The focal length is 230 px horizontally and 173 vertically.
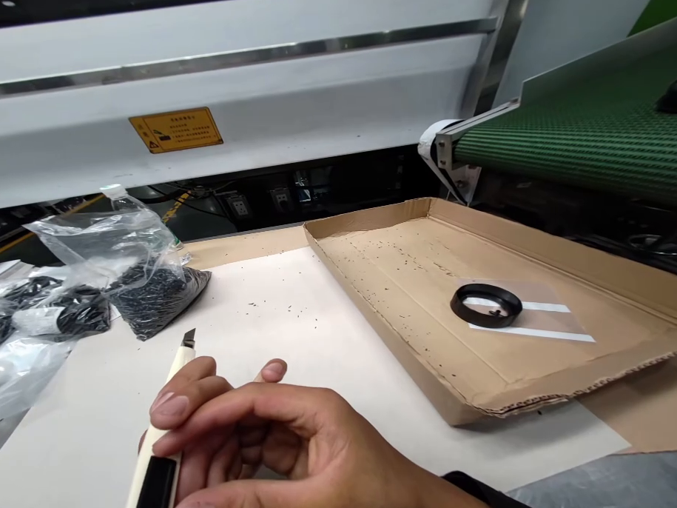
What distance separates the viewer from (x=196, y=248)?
0.55 meters

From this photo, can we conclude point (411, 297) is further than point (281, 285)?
No

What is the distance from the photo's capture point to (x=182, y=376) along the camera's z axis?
0.442 ft

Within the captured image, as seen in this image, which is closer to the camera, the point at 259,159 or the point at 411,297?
the point at 411,297

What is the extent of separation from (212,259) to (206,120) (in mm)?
366

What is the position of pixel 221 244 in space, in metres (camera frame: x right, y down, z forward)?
(-0.293, -0.030, 0.554)

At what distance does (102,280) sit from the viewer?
0.33m

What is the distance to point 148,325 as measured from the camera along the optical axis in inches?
12.55

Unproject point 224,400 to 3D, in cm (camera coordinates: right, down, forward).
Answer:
(-5.8, 10.0, 11.2)

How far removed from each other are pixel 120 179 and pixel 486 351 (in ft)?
2.46

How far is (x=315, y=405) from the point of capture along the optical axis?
4.76 inches

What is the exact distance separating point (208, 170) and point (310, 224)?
11.46 inches

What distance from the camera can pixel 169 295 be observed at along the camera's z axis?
326 mm

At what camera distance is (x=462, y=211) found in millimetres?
504

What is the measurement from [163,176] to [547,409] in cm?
75.1

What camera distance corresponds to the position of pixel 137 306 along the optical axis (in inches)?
12.33

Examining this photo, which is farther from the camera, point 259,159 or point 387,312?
point 259,159

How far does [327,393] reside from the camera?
13.2 centimetres

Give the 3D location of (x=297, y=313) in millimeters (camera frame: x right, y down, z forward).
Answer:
(-63, 119, 347)

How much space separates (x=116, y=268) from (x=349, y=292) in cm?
40.9

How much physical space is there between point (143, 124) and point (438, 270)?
2.098ft
